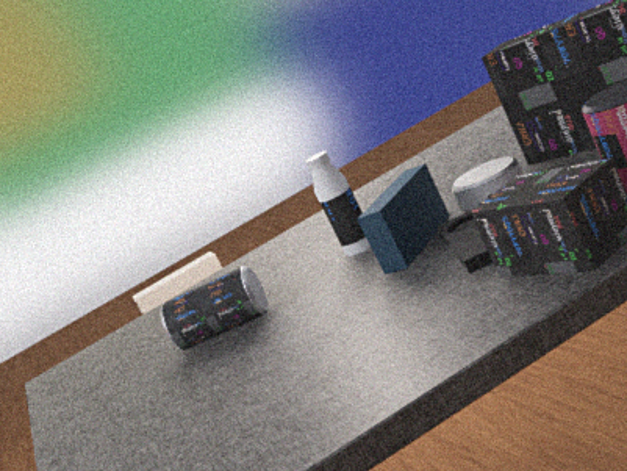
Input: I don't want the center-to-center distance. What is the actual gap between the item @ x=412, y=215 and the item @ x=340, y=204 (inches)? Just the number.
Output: 2.9
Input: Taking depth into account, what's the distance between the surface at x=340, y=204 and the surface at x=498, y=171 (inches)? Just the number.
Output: 8.0
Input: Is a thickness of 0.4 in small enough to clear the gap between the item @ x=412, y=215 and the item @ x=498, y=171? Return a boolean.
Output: True
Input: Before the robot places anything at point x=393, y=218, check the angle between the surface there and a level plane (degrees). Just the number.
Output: 89
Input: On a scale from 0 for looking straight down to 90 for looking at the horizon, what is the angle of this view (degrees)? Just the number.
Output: 78
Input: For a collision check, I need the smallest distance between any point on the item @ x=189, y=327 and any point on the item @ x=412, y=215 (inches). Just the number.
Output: 6.3
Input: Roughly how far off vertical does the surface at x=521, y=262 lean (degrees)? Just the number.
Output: 0
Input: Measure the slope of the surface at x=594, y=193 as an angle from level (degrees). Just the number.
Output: 90
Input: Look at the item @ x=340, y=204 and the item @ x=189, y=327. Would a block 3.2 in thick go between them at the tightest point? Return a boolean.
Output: True
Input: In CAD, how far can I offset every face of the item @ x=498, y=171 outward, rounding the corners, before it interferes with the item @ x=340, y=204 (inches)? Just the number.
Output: 4.8
